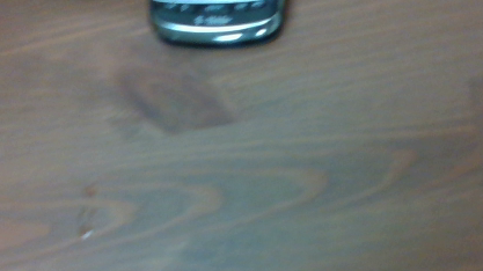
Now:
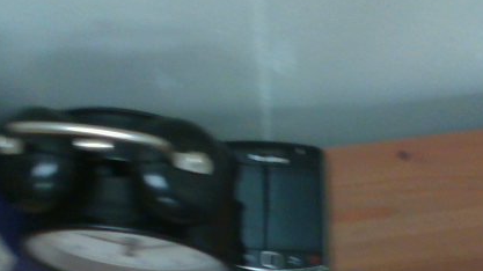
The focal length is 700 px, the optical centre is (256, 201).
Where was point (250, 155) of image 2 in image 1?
out of view
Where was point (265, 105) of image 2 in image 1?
out of view
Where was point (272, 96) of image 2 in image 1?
out of view
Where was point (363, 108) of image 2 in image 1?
out of view
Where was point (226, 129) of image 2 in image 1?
out of view
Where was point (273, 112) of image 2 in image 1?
out of view
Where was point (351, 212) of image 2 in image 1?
out of view
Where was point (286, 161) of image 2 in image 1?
out of view
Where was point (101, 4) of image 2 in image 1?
out of view
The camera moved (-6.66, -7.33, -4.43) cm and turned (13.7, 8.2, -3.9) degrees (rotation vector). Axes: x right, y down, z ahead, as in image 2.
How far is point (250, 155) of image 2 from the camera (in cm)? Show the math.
In image 1: out of view, so can't triangulate
Depth by eye ≈ 37.7 cm
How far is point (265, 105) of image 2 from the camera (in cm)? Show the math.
In image 1: out of view, so can't triangulate
Depth by eye ≈ 42.2 cm
